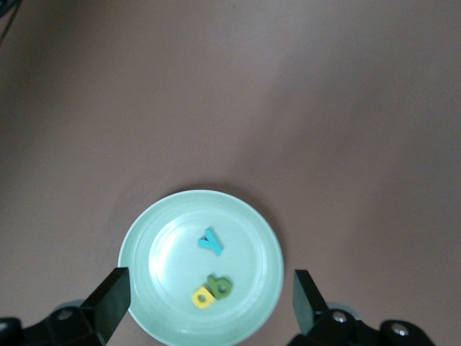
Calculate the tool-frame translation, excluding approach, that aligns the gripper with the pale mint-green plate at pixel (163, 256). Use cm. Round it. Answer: left by 7 centimetres; down by 7 centimetres
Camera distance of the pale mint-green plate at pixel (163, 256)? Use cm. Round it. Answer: around 35 centimetres
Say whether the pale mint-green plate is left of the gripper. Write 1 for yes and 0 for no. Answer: 1
